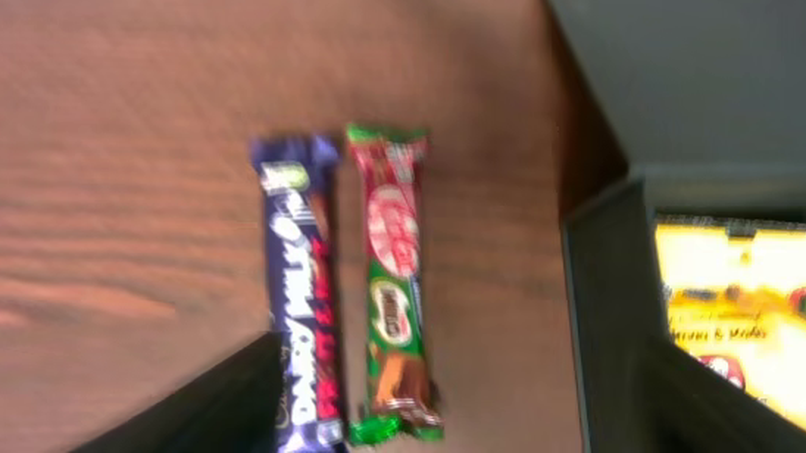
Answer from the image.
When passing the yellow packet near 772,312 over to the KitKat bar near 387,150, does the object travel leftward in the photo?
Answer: Yes.
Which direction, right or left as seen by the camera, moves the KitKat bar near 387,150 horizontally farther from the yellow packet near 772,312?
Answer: Left.
